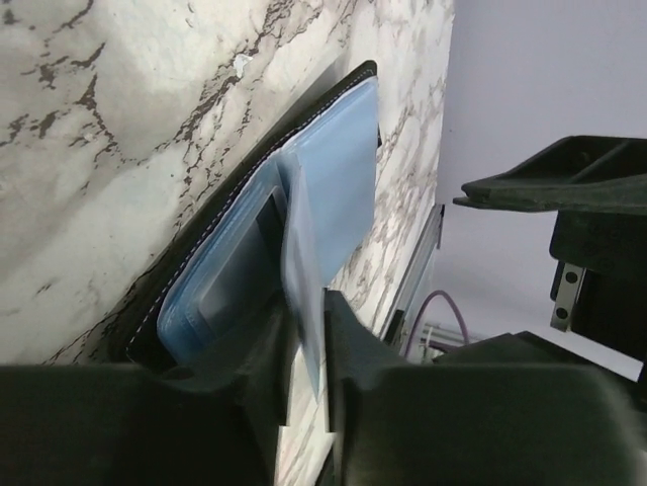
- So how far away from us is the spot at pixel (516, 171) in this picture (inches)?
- About 6.3 inches from the camera.
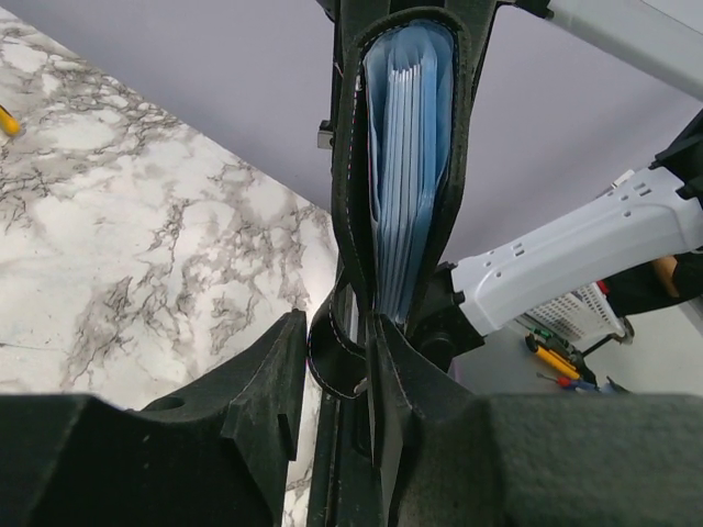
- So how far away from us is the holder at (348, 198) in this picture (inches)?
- About 4.0 inches from the camera.
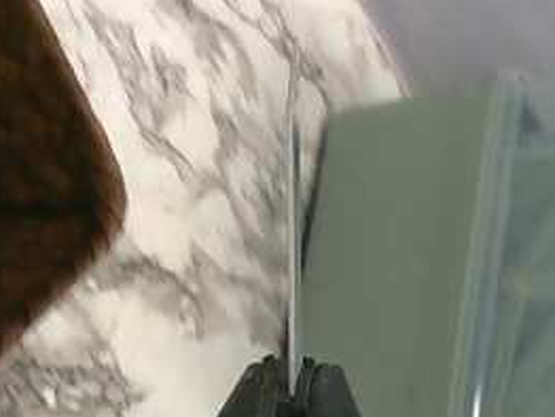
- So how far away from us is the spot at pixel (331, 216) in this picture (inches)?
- About 18.5 inches from the camera.
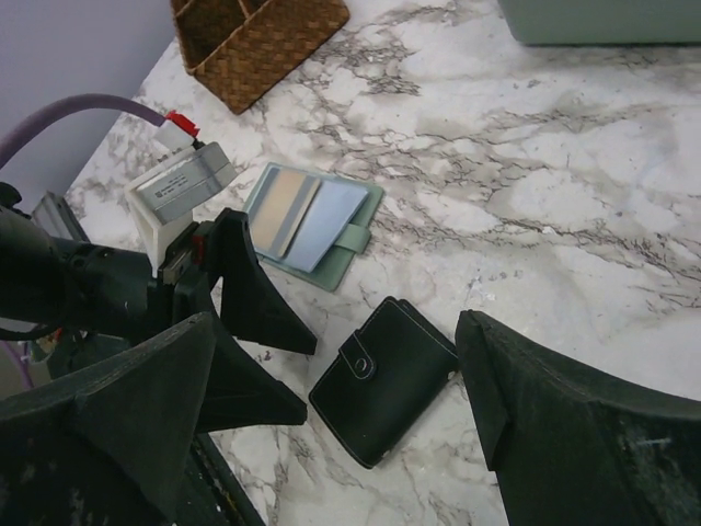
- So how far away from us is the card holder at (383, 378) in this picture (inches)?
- About 12.0 inches from the camera.
